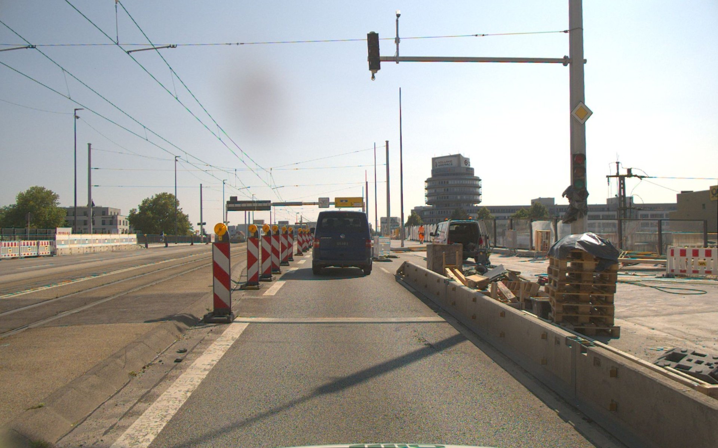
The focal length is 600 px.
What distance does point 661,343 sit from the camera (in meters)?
7.96

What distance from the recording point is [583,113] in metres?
14.4

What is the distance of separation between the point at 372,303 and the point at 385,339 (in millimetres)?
3720

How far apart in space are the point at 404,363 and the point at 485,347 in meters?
1.42

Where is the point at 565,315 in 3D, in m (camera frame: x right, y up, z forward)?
(2.91, -1.32, 8.75)

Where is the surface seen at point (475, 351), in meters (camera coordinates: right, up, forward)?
(1.36, -1.53, 7.40)

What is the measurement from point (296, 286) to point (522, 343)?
29.6 feet

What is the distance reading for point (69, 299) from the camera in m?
11.8

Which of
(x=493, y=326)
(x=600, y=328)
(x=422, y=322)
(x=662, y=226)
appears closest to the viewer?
(x=493, y=326)

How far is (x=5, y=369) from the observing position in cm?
586

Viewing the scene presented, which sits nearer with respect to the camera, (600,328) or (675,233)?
(600,328)

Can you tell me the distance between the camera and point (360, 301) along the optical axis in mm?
12306

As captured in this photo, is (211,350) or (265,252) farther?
(265,252)

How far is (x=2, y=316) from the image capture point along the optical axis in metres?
9.75

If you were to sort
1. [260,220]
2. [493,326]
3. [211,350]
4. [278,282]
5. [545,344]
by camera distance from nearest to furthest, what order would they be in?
[545,344]
[211,350]
[493,326]
[260,220]
[278,282]

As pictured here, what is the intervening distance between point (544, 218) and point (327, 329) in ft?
94.5

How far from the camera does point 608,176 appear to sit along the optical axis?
147 ft

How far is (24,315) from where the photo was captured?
979cm

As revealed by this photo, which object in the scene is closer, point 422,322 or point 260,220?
point 422,322

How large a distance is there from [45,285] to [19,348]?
9.35 metres

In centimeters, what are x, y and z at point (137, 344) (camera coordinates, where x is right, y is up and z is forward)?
(-262, -136, 695)

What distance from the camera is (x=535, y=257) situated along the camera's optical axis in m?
33.1

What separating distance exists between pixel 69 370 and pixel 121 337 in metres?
1.67
